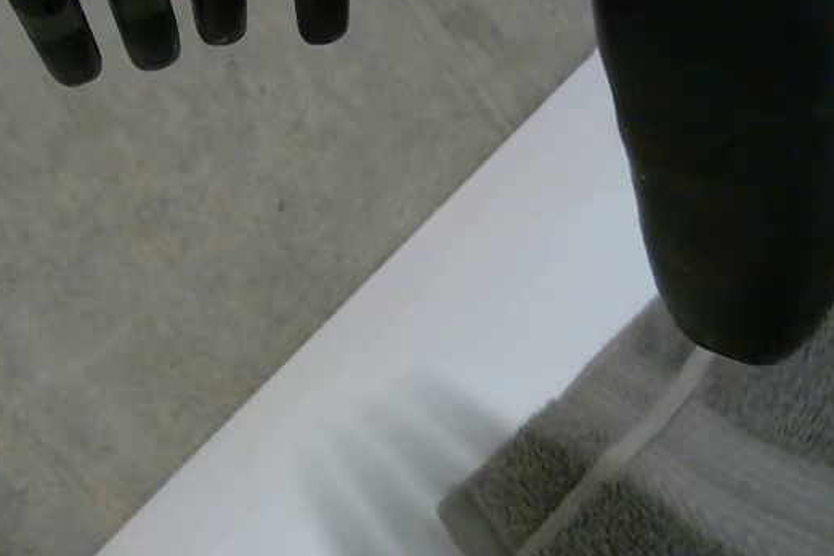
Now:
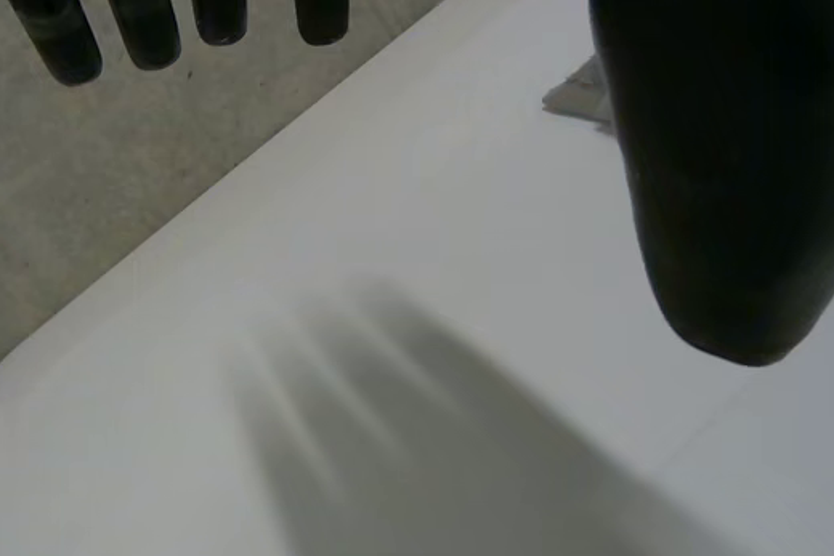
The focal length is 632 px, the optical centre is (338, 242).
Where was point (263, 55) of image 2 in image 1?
[362, 175]
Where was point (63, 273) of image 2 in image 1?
[150, 454]
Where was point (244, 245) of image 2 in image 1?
[384, 424]
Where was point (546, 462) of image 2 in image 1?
out of view
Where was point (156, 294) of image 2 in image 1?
[273, 491]
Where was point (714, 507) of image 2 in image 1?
out of view
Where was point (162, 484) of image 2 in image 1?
out of view
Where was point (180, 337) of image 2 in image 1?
out of view
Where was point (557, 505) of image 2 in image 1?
out of view
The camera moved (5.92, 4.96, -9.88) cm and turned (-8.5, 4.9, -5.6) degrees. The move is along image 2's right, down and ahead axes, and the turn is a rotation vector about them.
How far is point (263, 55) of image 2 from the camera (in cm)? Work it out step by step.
Match in image 1: (362, 175)
Lens distortion: small
With the camera's turn undone = (362, 175) rotated by (8.5, -4.9, 5.6) degrees = (319, 78)
Parallax in x = 319 − 263 = 56 px
Pixels from centre = 319 − 338 = -19 px
Depth = (focal length × move right − pixels from centre × move ahead) ÷ parallax = (632 × 5.92 − (-19) × (-9.88)) ÷ 56 = (3741.44 − 187.72) ÷ 56 = 3553.72 ÷ 56 = 63.5 cm
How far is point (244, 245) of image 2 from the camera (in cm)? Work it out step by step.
Match in image 1: (384, 424)
Lens distortion: small
With the camera's turn undone = (384, 424) rotated by (8.5, -4.9, 5.6) degrees = (316, 327)
Parallax in y = 327 − 245 = 82 px
Pixels from centre = 327 − 242 = 85 px
Depth = (focal length × move down − pixels from centre × move ahead) ÷ parallax = (632 × 4.96 − 85 × (-9.88)) ÷ 82 = (3134.72 − (-839.8)) ÷ 82 = 3974.52 ÷ 82 = 48.5 cm
